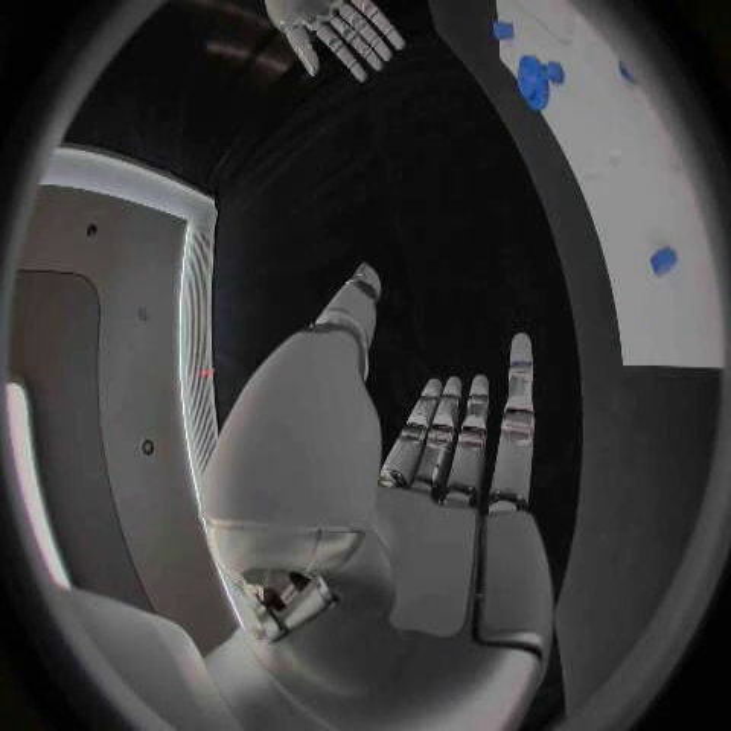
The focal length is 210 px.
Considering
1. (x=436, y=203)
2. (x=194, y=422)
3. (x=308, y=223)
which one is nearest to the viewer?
(x=436, y=203)

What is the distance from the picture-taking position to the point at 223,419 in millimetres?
1140

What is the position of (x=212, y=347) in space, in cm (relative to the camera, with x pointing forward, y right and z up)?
(121.0, -108.7, 10.2)

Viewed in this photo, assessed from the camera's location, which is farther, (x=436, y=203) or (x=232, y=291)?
(x=232, y=291)

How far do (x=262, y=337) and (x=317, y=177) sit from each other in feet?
2.139

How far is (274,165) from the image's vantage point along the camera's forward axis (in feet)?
3.062

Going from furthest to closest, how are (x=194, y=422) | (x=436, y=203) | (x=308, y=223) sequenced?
(x=194, y=422) > (x=308, y=223) > (x=436, y=203)

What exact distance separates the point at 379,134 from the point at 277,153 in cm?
70.3

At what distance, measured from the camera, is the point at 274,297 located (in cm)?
88.8

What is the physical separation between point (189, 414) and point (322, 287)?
1.220m

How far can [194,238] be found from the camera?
115.4 centimetres

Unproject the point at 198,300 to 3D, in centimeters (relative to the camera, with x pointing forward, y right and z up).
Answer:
(117.5, -122.0, 37.6)

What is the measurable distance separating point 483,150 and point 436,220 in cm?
27.1

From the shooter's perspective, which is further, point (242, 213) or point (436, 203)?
point (242, 213)

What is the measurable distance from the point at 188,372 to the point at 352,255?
1307mm

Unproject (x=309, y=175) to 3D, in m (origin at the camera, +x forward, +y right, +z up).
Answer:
(0.809, -0.280, 0.718)

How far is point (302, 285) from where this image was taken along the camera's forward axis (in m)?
0.811

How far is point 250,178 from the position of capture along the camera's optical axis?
105.1 centimetres

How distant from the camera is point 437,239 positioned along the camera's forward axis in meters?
0.559

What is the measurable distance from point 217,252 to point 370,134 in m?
1.279

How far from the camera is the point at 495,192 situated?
0.474m

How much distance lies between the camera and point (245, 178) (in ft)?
3.547
